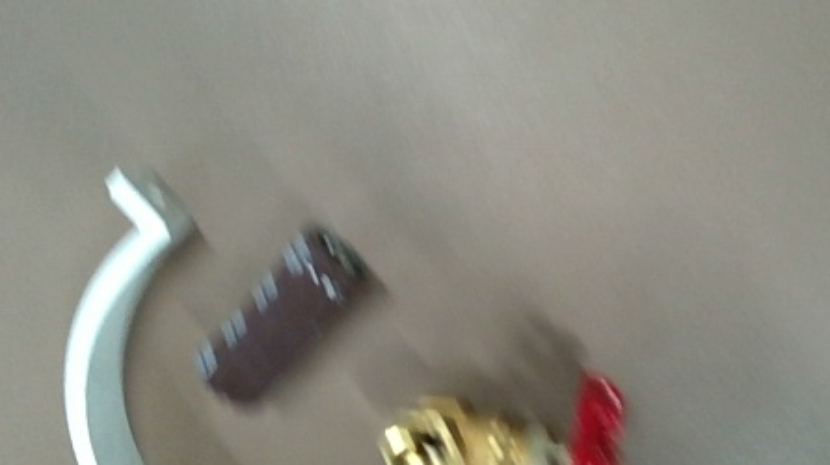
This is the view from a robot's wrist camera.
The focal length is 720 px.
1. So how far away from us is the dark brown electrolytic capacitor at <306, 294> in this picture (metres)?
Estimated at 0.239 metres.
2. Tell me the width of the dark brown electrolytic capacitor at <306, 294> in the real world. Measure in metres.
It's about 0.027 metres across.
